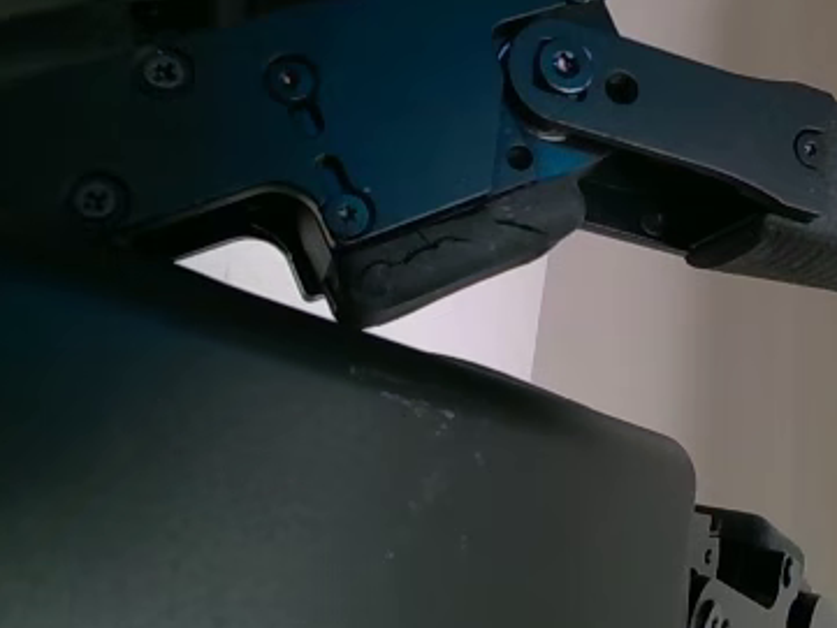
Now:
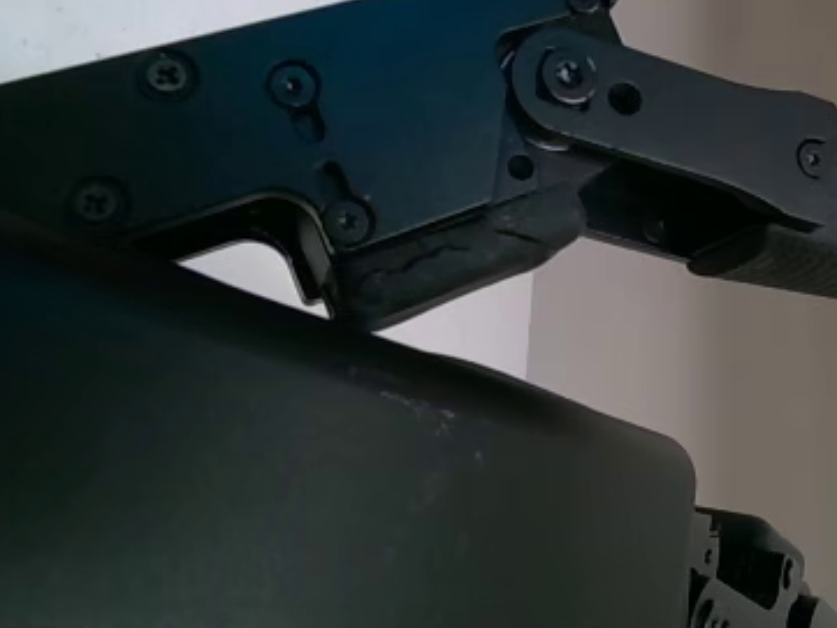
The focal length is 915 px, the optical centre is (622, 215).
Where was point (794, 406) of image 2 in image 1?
[787, 490]
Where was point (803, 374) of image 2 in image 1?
[798, 458]
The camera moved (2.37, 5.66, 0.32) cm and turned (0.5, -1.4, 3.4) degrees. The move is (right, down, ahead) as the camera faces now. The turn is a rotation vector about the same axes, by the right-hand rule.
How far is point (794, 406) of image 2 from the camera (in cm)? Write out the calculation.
Match in image 1: (787, 490)
Lens distortion: small
Without the rotation = (787, 490) rotated by (-0.5, 1.4, -3.4) degrees = (827, 489)
Parallax in y = 489 − 406 = 83 px
Pixels from centre = 489 − 215 = 274 px
Depth = (focal length × move down − pixels from centre × move ahead) ÷ parallax = (915 × 5.66 − 274 × 0.32) ÷ 83 = (5178.9 − 87.68) ÷ 83 = 5091.22 ÷ 83 = 61.3 cm
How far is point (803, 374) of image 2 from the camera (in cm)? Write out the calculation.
Match in image 1: (798, 458)
Lens distortion: small
Without the rotation = (798, 458) rotated by (-0.5, 1.4, -3.4) degrees = (836, 456)
Parallax in y = 456 − 374 = 82 px
Pixels from centre = 456 − 215 = 241 px
Depth = (focal length × move down − pixels from centre × move ahead) ÷ parallax = (915 × 5.66 − 241 × 0.32) ÷ 82 = (5178.9 − 77.12) ÷ 82 = 5101.78 ÷ 82 = 62.2 cm
